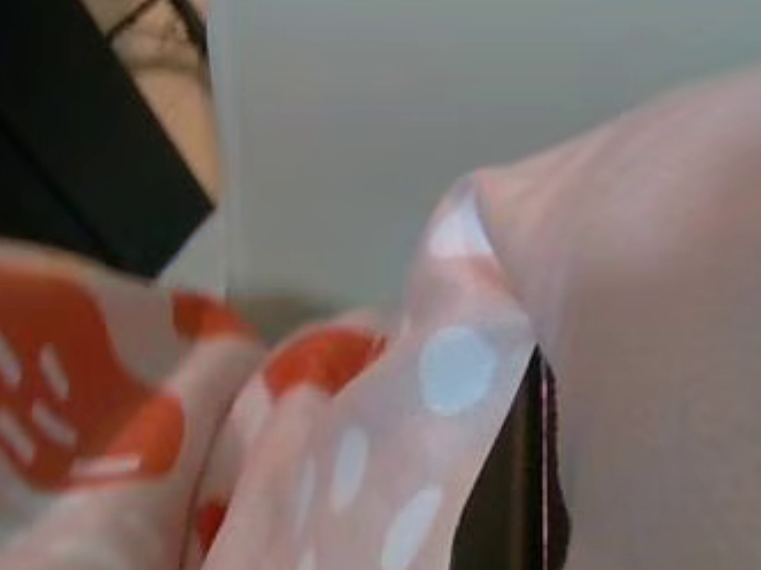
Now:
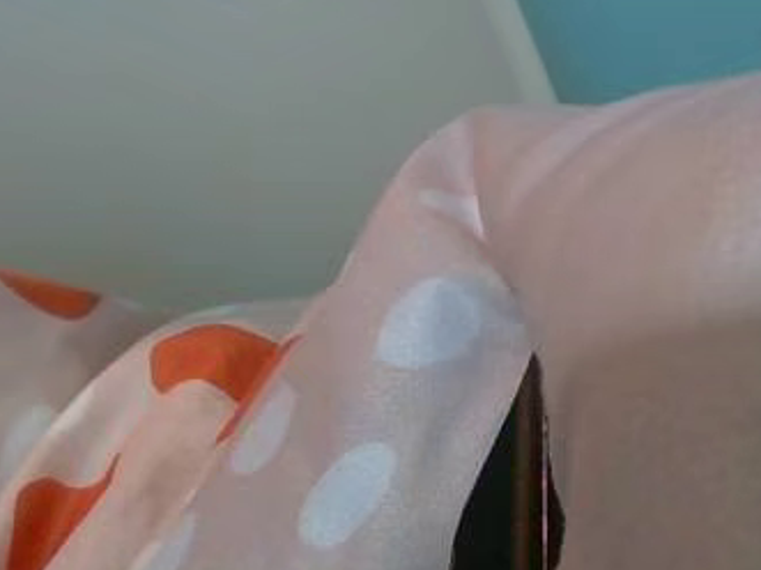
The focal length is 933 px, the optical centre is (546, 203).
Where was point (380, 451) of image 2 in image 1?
moved
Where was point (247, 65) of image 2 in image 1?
[666, 24]
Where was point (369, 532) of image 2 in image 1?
moved
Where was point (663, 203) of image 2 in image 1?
moved
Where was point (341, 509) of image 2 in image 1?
moved
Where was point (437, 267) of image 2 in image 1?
moved
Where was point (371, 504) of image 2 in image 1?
moved
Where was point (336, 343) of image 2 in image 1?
moved
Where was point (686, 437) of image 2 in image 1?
moved
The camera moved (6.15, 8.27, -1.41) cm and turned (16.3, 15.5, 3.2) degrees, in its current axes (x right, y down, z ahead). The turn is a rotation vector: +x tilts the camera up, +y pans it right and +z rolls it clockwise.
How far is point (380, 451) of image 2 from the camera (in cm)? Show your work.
Match in image 1: it moved, so can't triangulate
Estimated depth ≈ 9.3 cm
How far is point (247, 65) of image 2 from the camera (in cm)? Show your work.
Match in image 1: (666, 24)
Lens distortion: small
Without the rotation = (666, 24) rotated by (-16.3, -15.5, -3.2) degrees = (408, 294)
Parallax in y = 294 - 65 = 229 px
Pixels from centre = 294 - 203 = 91 px
Depth = (focal length × move down - pixels from centre × move ahead) / parallax = (933 × 8.27 - 91 × (-1.41)) / 229 = (7715.91 - (-128.31)) / 229 = 7844.22 / 229 = 34.3 cm
